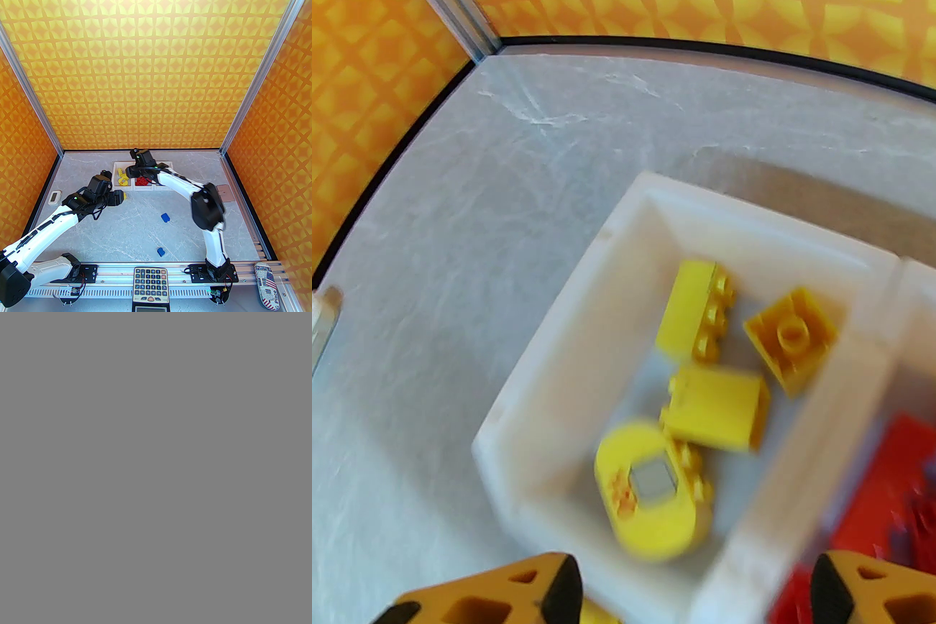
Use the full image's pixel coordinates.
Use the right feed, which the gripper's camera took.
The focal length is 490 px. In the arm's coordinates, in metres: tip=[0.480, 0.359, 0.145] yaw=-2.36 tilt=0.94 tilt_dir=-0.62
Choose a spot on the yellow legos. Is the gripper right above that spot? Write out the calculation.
Yellow legos: at (715, 404)
Going straight down, the gripper lands at: (735, 552)
Error right in the image ≈ -0.013 m
Error up in the image ≈ 0.064 m
Image right, in the arm's axes = (cos(yaw), sin(yaw)) = (cos(-2.36), sin(-2.36)) = (-0.710, -0.704)
Image up, in the arm's axes = (-sin(yaw), cos(yaw)) = (0.704, -0.710)
Move = error right × image right + error up × image up = -0.013 × (-0.710, -0.704) + 0.064 × (0.704, -0.710) = (0.054, -0.036) m
Goal = tip + move = (0.480, 0.359) + (0.054, -0.036) = (0.534, 0.323) m
Length of the move = √(0.054² + (-0.036)²) = 0.065 m
Lined up (within 0.02 m)? 0.065 ≥ 0.02, so no
